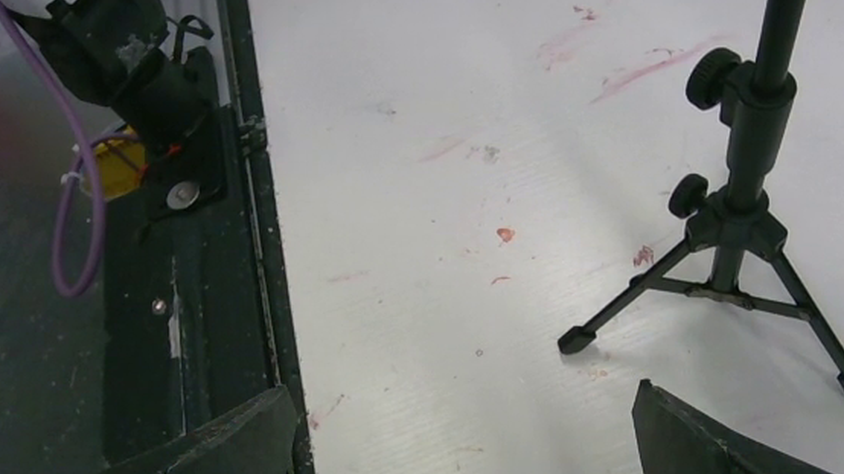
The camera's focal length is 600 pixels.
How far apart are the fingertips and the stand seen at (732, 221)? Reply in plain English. From the end effector fingertips to the stand seen at (732, 221) it is 0.173 m.
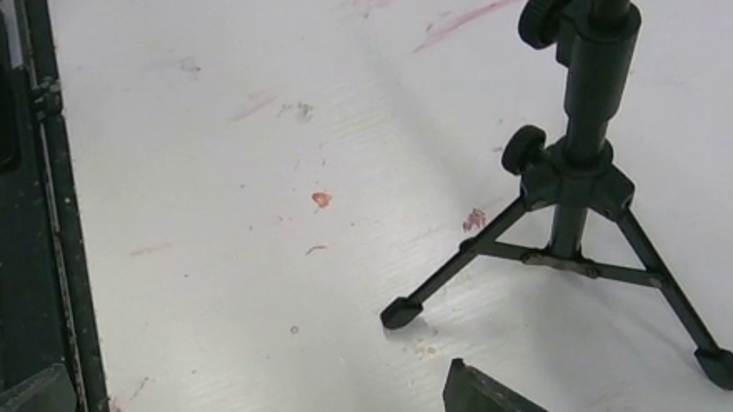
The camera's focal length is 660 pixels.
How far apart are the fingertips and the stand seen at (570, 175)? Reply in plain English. From the end effector fingertips to the stand seen at (570, 175) it is 0.173 m.
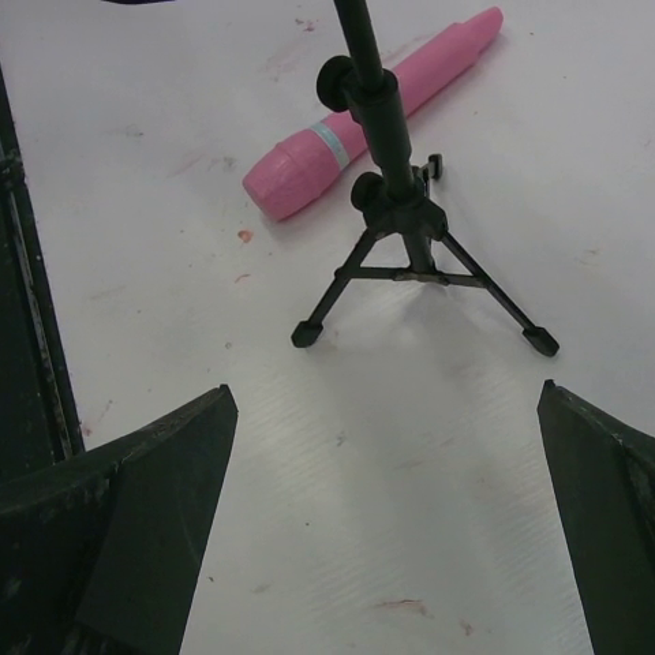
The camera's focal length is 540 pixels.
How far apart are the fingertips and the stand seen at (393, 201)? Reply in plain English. From the end effector fingertips to the stand seen at (393, 201) it is 0.148 m.
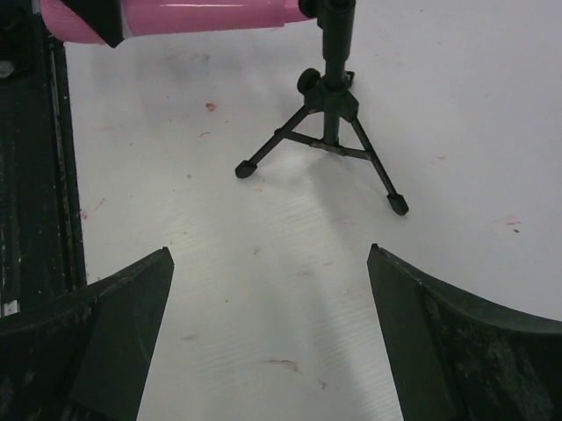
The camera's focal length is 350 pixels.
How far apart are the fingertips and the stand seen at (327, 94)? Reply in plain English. From the end effector fingertips to the stand seen at (327, 94) it is 0.157 m.
